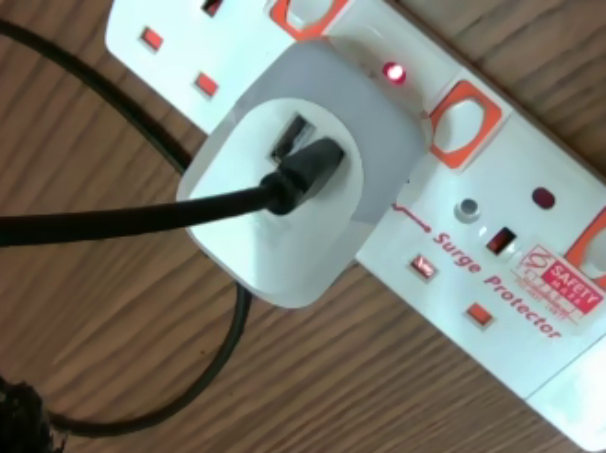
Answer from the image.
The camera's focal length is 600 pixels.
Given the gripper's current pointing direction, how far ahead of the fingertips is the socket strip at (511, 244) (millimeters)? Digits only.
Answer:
79
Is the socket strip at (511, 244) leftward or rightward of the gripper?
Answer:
right
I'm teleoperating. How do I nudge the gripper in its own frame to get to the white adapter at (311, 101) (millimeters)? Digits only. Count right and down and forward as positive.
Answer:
-11, -35, 65
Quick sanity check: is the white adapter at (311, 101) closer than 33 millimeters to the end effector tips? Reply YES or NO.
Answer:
NO.
